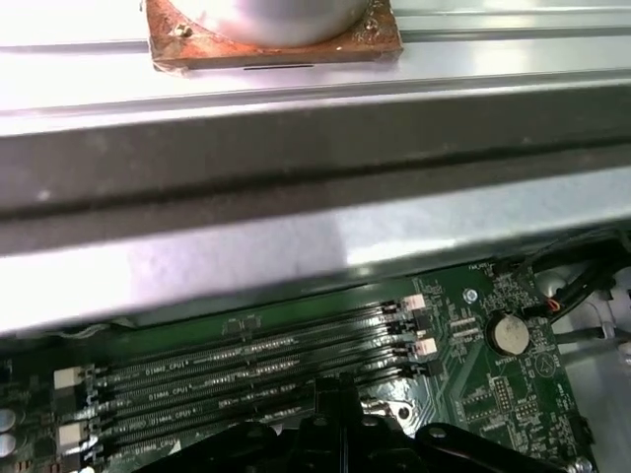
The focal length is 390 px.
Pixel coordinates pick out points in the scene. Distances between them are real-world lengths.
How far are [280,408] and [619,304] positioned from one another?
215 millimetres

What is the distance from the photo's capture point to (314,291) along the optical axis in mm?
185

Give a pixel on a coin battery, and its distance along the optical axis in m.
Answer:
(511, 335), 0.199 m

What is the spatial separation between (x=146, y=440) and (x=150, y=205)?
160 mm

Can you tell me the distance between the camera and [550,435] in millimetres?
197

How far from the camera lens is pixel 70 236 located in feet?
0.119

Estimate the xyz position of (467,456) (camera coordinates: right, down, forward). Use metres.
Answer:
(0.037, 0.052, 0.093)

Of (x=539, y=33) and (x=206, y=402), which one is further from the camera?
(x=539, y=33)

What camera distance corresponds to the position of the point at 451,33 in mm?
277

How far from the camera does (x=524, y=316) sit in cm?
21.0

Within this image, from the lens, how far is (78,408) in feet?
0.480

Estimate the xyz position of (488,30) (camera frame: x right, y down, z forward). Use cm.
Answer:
(12.9, -15.5, 28.5)

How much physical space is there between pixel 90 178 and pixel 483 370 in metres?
0.207

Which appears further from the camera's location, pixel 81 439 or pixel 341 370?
pixel 341 370

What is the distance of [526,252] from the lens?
21.4cm

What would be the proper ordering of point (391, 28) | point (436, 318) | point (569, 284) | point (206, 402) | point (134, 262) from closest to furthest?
point (134, 262) < point (206, 402) < point (436, 318) < point (569, 284) < point (391, 28)

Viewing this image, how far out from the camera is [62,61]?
216 millimetres

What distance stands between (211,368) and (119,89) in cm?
16.3
